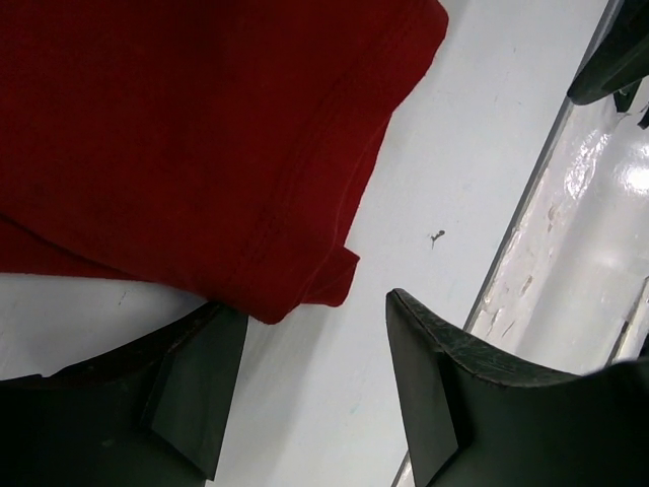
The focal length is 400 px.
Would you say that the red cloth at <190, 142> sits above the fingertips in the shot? Yes.
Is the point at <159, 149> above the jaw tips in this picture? Yes.
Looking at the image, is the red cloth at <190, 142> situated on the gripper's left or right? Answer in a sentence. Horizontally, the red cloth at <190, 142> is offset from the gripper to the left.
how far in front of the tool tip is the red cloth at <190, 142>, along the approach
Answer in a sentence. The forward distance from the fingertips along the approach axis to the red cloth at <190, 142> is 1.4 centimetres.
